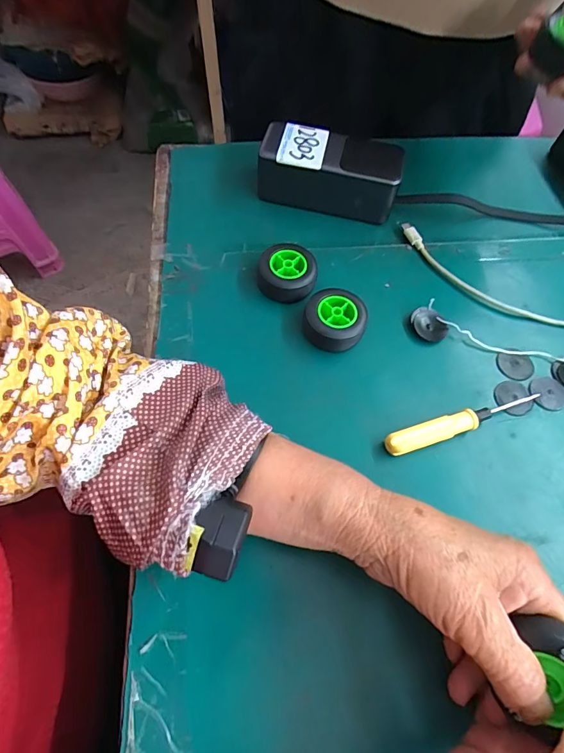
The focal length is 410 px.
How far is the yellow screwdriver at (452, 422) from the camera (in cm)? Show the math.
Edges: (384, 448), (539, 396)
Real size across the view ~ 11.7 cm
Size in the image = sqrt((539 - 384)**2 + (448 - 396)**2) = 163 px
Depth = focal length * real size / size in the image = 410 * 11.7 / 163 = 29.4 cm
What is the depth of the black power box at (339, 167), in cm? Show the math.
Edges: (257, 158), (398, 187)
Real size across the view ~ 13.5 cm
Size in the image = sqrt((398 - 257)**2 + (187 - 158)**2) = 144 px
Depth = focal length * real size / size in the image = 410 * 13.5 / 144 = 38.4 cm
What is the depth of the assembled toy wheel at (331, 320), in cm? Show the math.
Edges: (301, 320), (367, 320)
Real size across the view ~ 5.2 cm
Size in the image = 367 - 301 = 66 px
Depth = focal length * real size / size in the image = 410 * 5.2 / 66 = 32.3 cm
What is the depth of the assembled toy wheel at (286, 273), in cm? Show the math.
Edges: (256, 273), (317, 273)
Real size across the view ~ 5.1 cm
Size in the image = 317 - 256 = 61 px
Depth = focal length * real size / size in the image = 410 * 5.1 / 61 = 34.3 cm
